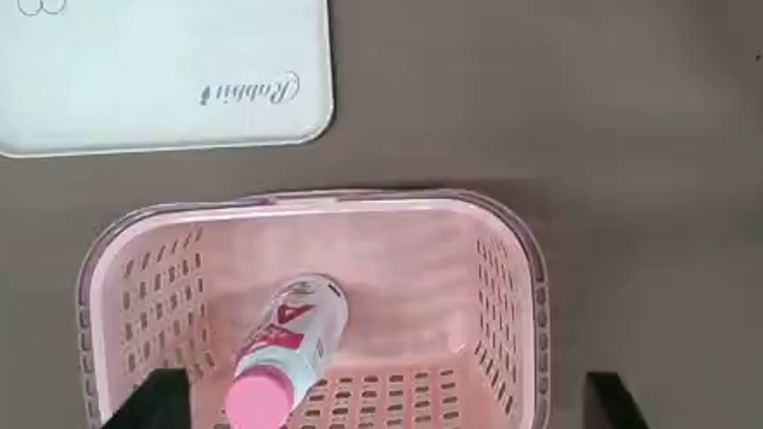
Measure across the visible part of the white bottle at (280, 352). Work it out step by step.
Actual span ≈ 5.4 cm
Edges: (252, 334), (319, 377)
Span in the image = √((319 - 252)² + (377 - 334)²) = 80 px
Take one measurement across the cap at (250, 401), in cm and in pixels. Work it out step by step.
Actual span ≈ 4.0 cm
Edges: (225, 401), (293, 401)
Span in the image = 293 - 225 = 68 px
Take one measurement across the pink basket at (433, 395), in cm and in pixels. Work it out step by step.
Actual span ≈ 29.8 cm
Edges: (81, 358), (548, 331)
Span in the image = √((548 - 81)² + (358 - 331)²) = 468 px
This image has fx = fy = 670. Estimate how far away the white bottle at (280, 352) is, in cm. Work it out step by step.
Distance from the camera = focal length · actual span / span in the image = 670 · 5.4 / 80 = 45.2 cm
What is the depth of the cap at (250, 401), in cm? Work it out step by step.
Distance from the camera = focal length · actual span / span in the image = 670 · 4.0 / 68 = 39.4 cm
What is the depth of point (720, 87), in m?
0.592
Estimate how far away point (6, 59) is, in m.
0.576
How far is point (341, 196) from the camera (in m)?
0.432
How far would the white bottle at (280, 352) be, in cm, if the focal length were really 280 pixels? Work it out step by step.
Distance from the camera = focal length · actual span / span in the image = 280 · 5.4 / 80 = 18.9 cm
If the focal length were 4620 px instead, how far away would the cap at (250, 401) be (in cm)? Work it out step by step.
Distance from the camera = focal length · actual span / span in the image = 4620 · 4.0 / 68 = 271.8 cm
